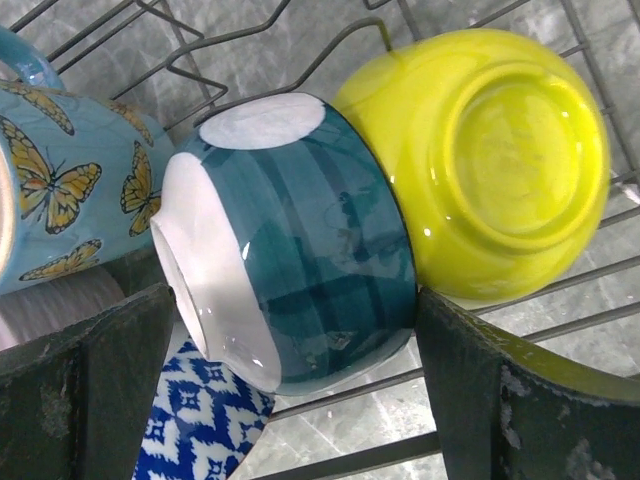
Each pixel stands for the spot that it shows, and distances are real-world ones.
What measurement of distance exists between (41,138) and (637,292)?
0.273 metres

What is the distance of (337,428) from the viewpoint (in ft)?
0.871

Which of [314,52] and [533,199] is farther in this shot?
[314,52]

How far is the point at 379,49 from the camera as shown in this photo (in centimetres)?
22.7

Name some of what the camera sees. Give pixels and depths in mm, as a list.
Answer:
- blue butterfly mug [57, 190]: 155 mm
- yellow bowl [487, 161]: 135 mm
- teal bowl [317, 250]: 121 mm

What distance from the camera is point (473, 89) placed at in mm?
130

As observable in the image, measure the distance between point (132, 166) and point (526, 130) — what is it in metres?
0.162

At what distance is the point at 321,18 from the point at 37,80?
0.508ft

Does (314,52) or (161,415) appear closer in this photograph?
(161,415)

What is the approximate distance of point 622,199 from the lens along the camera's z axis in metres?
0.211

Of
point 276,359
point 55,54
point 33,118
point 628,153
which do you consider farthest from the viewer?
point 55,54

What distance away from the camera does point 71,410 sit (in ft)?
0.279

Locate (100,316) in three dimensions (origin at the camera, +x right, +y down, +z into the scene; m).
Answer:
(-0.056, 0.020, 0.109)

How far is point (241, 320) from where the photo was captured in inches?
4.96

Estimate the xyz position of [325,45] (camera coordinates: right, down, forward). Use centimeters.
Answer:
(0.3, -10.5, 23.3)

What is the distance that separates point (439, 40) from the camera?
0.144m

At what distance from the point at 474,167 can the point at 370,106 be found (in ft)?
0.126

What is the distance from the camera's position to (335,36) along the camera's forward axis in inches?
9.11
